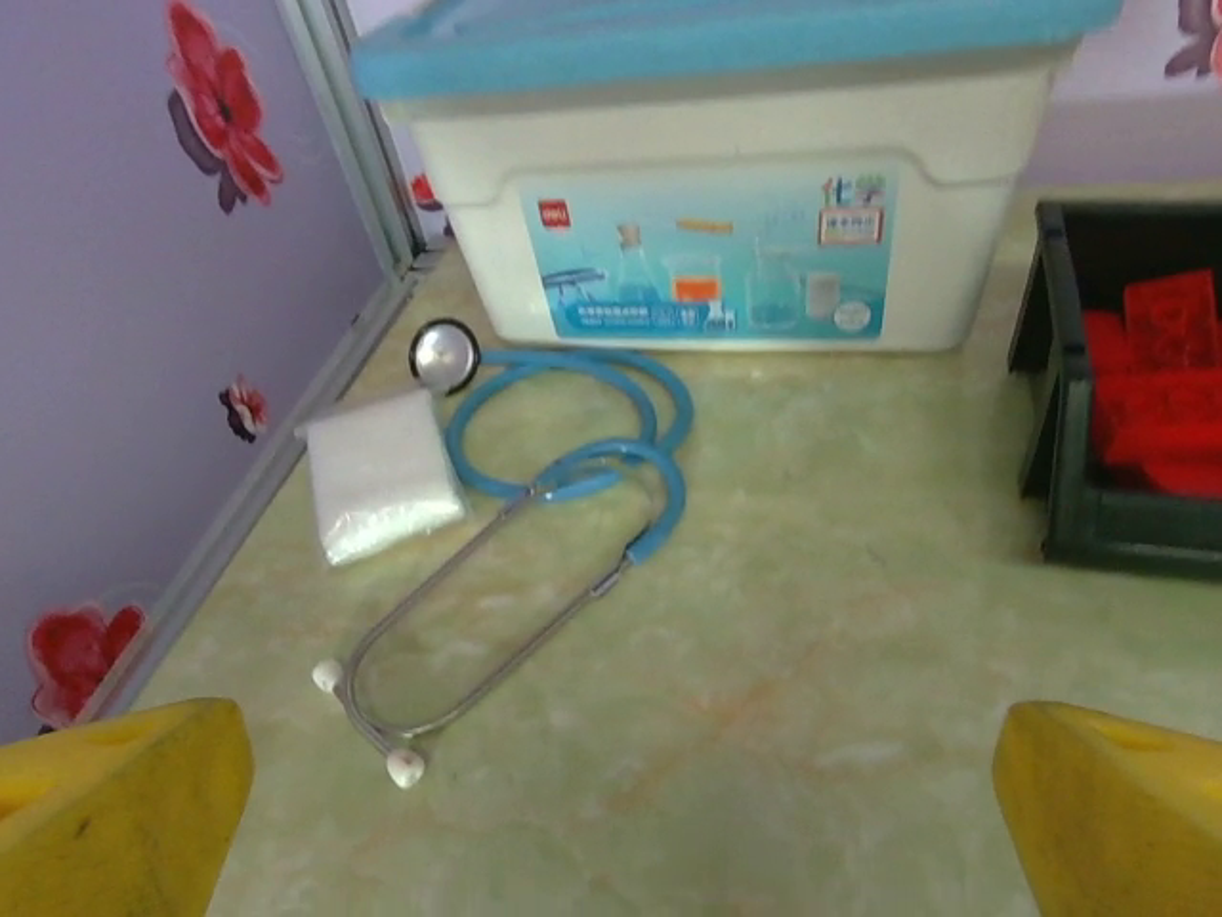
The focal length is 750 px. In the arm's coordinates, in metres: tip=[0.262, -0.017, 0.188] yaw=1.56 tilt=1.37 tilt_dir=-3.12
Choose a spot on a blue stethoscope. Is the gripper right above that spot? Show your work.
Blue stethoscope: at (575, 449)
Going straight down, the gripper lands: below the image
Error right in the image ~ -0.043 m
Error up in the image ~ 0.227 m
Image right, in the arm's axes = (cos(yaw), sin(yaw)) = (cos(1.56), sin(1.56)) = (0.011, 1.000)
Image up, in the arm's axes = (-sin(yaw), cos(yaw)) = (-1.000, 0.011)
Move = error right * image right + error up * image up = -0.043 * (0.011, 1.000) + 0.227 * (-1.000, 0.011) = (-0.227, -0.041) m
New position = tip + move = (0.262, -0.017) + (-0.227, -0.041) = (0.035, -0.058) m
Length of the move = sqrt((-0.227)**2 + (-0.041)**2) = 0.231 m
Lined up (within 0.02 m)? 0.231 >= 0.02, so no
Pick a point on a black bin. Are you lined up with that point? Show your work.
Black bin: at (1060, 497)
Going straight down, the gripper lands: below the image
Error right in the image ~ 0.143 m
Error up in the image ~ 0.145 m
Image right, in the arm's axes = (cos(yaw), sin(yaw)) = (cos(1.56), sin(1.56)) = (0.011, 1.000)
Image up, in the arm's axes = (-sin(yaw), cos(yaw)) = (-1.000, 0.011)
Move = error right * image right + error up * image up = 0.143 * (0.011, 1.000) + 0.145 * (-1.000, 0.011) = (-0.143, 0.145) m
New position = tip + move = (0.262, -0.017) + (-0.143, 0.145) = (0.119, 0.128) m
Length of the move = sqrt((-0.143)**2 + 0.145**2) = 0.204 m
Lined up (within 0.02 m)? 0.204 >= 0.02, so no
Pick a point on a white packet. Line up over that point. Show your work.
White packet: at (384, 480)
Going straight down, the gripper lands: below the image
Error right in the image ~ -0.136 m
Error up in the image ~ 0.214 m
Image right, in the arm's axes = (cos(yaw), sin(yaw)) = (cos(1.56), sin(1.56)) = (0.011, 1.000)
Image up, in the arm's axes = (-sin(yaw), cos(yaw)) = (-1.000, 0.011)
Move = error right * image right + error up * image up = -0.136 * (0.011, 1.000) + 0.214 * (-1.000, 0.011) = (-0.215, -0.134) m
New position = tip + move = (0.262, -0.017) + (-0.215, -0.134) = (0.047, -0.151) m
Length of the move = sqrt((-0.215)**2 + (-0.134)**2) = 0.253 m
Lined up to begin with (within 0.02 m)? 0.253 >= 0.02, so no
